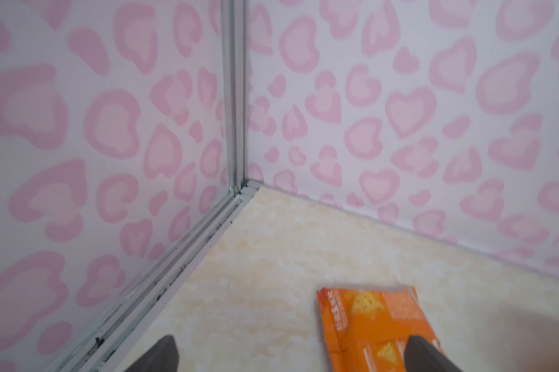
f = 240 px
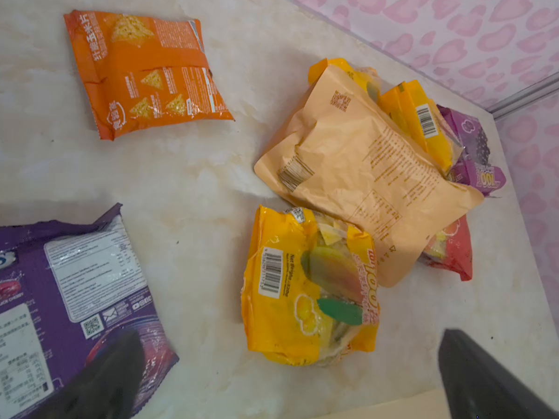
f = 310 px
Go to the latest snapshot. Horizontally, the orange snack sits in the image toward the left.
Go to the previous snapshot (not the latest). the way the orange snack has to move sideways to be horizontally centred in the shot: left.
